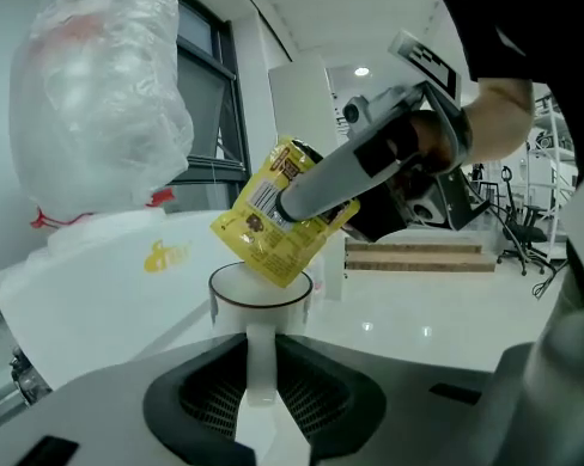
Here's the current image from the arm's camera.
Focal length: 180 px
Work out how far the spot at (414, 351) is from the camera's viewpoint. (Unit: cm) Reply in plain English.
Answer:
It's 99.4 centimeters away.
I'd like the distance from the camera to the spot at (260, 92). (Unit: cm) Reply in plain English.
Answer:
Around 142.8 centimeters.
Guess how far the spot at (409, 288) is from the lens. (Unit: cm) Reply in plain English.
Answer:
The depth is 171.6 centimeters.
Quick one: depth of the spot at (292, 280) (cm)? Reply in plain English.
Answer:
It's 13.2 centimeters away.
